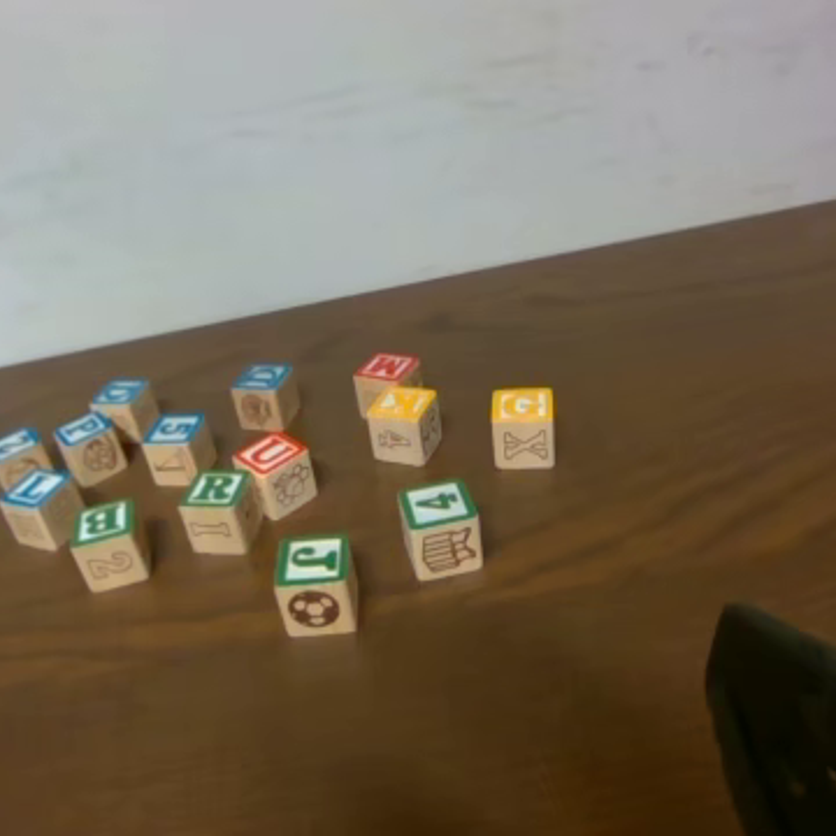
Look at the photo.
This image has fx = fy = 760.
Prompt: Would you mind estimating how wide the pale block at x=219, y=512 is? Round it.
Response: 4 cm.

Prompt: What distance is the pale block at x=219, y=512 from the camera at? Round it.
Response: 36 cm.

